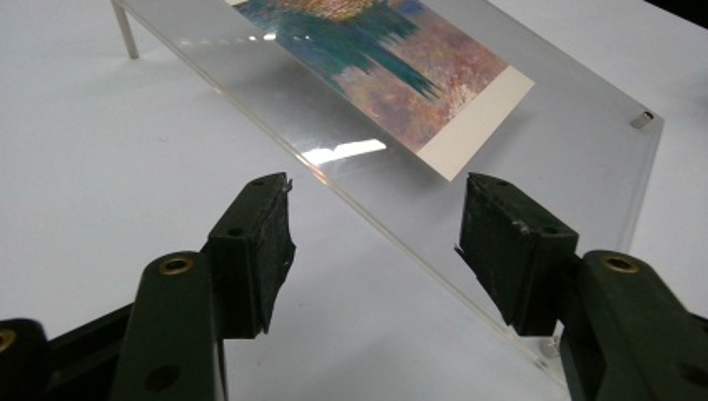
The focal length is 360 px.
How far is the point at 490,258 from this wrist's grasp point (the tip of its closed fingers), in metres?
0.034

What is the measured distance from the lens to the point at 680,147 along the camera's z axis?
0.282 meters

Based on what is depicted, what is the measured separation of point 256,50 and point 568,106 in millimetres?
257

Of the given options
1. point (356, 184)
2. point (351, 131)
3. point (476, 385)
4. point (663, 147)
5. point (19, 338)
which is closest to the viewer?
point (19, 338)

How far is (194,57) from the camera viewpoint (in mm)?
265

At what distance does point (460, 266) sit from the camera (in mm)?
180

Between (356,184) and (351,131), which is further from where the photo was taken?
(351,131)

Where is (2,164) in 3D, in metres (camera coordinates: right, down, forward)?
(-0.177, -0.018, 0.181)

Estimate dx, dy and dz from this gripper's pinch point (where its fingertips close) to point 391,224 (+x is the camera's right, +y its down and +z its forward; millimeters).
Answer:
(10, 11, 79)

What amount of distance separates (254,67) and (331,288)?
0.609 feet

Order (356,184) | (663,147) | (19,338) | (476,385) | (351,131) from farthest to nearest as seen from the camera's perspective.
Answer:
(663,147)
(351,131)
(356,184)
(476,385)
(19,338)

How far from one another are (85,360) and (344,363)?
9.8 cm

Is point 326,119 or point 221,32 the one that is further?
point 221,32

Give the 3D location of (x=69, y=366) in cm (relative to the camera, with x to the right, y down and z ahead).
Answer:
(-4.8, 2.8, 6.1)

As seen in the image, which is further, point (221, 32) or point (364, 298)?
point (221, 32)

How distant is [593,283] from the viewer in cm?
6.7

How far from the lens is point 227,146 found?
0.213m

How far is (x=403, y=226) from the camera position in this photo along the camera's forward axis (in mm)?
191

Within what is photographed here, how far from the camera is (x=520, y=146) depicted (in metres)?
0.251

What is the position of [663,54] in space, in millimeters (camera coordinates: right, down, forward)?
(347, -164, 404)

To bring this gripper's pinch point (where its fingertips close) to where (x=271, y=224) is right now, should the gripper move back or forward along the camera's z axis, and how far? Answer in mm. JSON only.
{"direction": "back", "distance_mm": 28}

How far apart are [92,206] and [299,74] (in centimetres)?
16.3

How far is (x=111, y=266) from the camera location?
15.5cm

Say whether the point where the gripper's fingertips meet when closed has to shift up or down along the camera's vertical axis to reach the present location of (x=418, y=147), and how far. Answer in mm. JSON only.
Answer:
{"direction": "up", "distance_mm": 29}

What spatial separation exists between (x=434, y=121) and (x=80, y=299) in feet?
0.609

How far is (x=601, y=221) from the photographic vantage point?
0.215m

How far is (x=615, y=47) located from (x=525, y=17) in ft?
0.333
